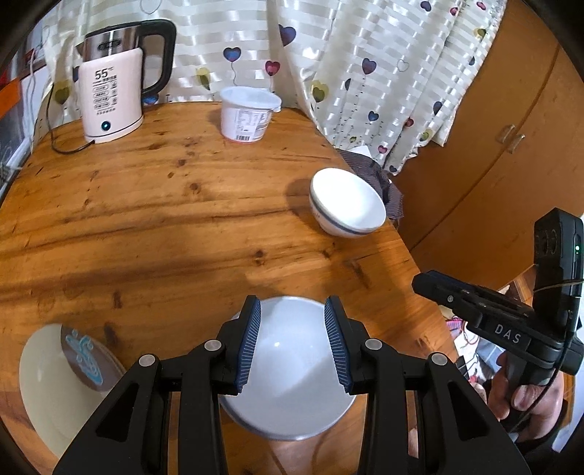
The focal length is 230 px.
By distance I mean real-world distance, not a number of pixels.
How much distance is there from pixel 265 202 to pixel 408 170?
2.915 ft

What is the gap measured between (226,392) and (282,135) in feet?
1.608

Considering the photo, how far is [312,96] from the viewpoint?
606mm

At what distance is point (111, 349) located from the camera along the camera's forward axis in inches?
5.85

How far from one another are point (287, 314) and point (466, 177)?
0.940 metres

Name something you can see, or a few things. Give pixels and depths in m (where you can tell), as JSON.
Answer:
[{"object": "round wooden table", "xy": [153, 227], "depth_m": 0.240}, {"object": "printed label", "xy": [248, 113], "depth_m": 0.337}, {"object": "heart-print curtain", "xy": [365, 55]}, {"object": "plain white bowl", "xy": [292, 369]}]

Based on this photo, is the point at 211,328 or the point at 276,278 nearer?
the point at 211,328

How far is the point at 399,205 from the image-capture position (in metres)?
0.757

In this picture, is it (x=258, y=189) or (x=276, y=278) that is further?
(x=258, y=189)

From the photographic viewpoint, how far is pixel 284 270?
0.264 meters

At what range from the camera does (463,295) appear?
130mm

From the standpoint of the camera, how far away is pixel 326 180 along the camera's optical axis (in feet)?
0.993

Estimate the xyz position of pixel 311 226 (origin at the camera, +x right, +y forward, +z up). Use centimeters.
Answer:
(3.0, 32.0, 2.6)

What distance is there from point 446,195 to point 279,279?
0.901 metres

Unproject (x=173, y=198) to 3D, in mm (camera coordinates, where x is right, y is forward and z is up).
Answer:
(-160, 273, 64)

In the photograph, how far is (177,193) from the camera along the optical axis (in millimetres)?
280

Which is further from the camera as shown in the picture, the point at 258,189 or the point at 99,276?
the point at 258,189

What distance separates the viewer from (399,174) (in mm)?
960
